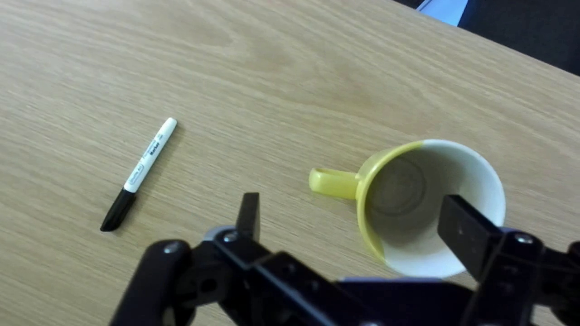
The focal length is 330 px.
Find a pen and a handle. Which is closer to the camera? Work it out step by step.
Pen: at (125, 198), depth ~ 32.9 cm
Handle: at (333, 182), depth ~ 24.1 cm
Compare the depths: 24.1 < 32.9
Closer to the camera: handle
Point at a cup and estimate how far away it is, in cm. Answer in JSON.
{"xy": [429, 169], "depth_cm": 30.9}
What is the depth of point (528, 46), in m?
0.349
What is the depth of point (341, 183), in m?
0.241
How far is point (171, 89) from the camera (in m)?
0.321
